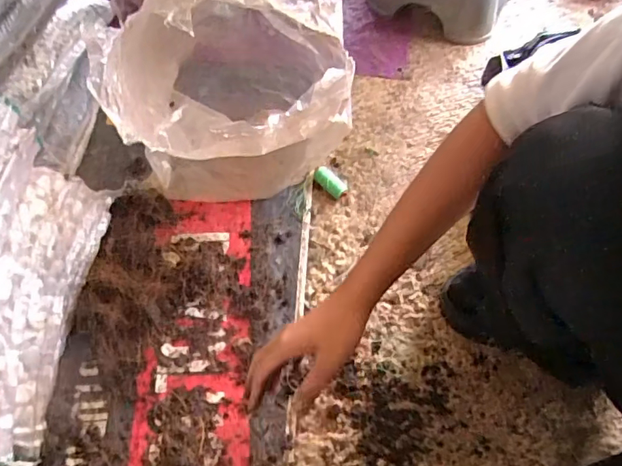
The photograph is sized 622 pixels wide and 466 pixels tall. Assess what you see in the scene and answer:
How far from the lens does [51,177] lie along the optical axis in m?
0.596

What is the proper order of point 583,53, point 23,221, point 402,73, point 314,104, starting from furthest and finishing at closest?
point 402,73
point 23,221
point 314,104
point 583,53

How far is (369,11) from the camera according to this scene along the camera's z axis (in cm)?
89.8

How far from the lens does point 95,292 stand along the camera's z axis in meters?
0.604

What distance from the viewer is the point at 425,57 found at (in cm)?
86.1

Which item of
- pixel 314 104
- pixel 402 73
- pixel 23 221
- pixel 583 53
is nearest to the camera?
pixel 583 53

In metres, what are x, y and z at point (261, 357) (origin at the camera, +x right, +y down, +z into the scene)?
(-0.046, 0.116, 0.475)

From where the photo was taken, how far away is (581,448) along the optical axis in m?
0.569

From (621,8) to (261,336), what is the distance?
873 mm

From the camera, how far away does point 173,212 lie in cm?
70.6

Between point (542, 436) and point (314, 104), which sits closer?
point (314, 104)

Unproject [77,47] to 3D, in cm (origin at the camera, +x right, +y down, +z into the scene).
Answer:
(-32.1, -25.6, 69.5)

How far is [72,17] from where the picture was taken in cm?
70.8

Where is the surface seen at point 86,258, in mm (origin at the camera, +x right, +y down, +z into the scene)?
(-285, 32, 646)

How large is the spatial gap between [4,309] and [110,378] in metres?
0.143

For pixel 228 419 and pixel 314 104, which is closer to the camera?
pixel 314 104

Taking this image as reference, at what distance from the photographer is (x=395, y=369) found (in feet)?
2.000

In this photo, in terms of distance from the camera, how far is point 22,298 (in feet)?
1.735

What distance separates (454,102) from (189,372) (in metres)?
0.575

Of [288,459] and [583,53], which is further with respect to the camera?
[288,459]

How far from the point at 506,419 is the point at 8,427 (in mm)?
532

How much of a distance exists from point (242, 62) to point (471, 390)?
0.542 meters

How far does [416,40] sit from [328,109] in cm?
45.0
